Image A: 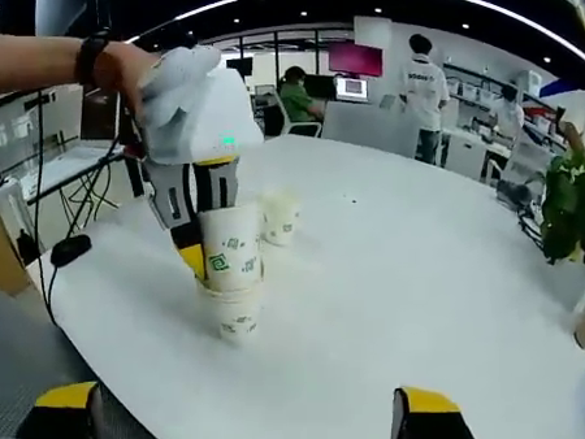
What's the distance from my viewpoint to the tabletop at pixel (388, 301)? Around 14.5 inches.
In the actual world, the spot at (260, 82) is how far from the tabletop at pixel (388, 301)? Approximately 225.6 inches.
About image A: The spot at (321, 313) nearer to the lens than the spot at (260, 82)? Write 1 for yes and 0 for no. 1
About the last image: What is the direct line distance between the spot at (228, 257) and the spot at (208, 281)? roughly 1.4 inches
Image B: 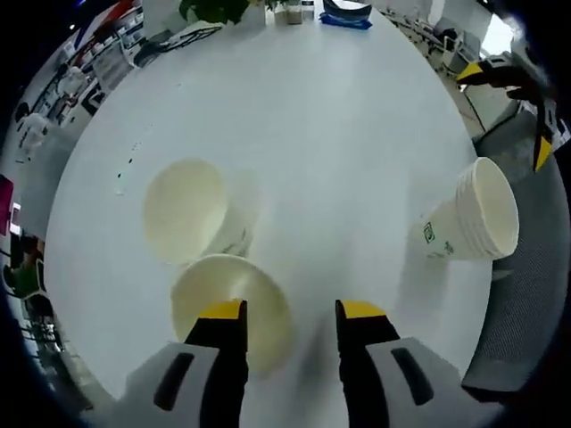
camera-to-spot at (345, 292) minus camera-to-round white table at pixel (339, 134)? Depth difference is -2.1 inches.
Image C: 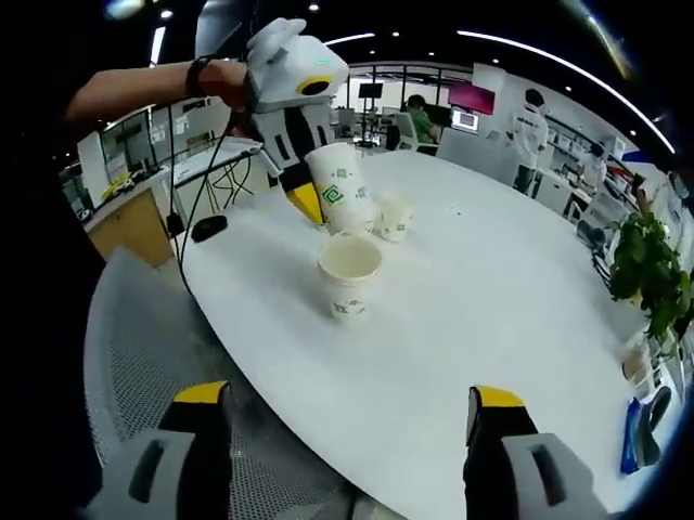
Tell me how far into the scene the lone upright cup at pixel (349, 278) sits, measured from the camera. About 9.8 inches.
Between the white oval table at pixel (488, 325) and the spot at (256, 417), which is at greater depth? The white oval table at pixel (488, 325), it's more distant.
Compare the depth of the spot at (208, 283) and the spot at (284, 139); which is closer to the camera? The spot at (284, 139) is nearer.
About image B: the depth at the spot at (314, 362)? 5.5 inches, roughly.
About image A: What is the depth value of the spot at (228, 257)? I'd estimate 9.3 inches.
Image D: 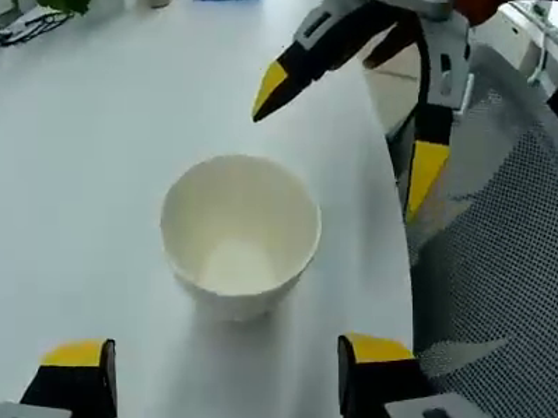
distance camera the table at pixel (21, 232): The camera is 8.7 inches from the table at pixel (21, 232).
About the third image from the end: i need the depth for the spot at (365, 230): Maybe 6.9 inches.
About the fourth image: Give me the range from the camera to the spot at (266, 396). Roughly 7.3 inches.
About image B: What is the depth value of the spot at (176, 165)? Somewhere near 4.4 inches.
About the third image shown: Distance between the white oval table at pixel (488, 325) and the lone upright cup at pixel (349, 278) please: About 9.2 inches.
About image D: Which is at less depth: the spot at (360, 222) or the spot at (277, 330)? The spot at (277, 330).
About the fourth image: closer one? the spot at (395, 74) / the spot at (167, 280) That's the spot at (167, 280).
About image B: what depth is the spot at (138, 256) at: Roughly 7.0 inches from the viewpoint.
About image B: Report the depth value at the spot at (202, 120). Close to 9.3 inches.
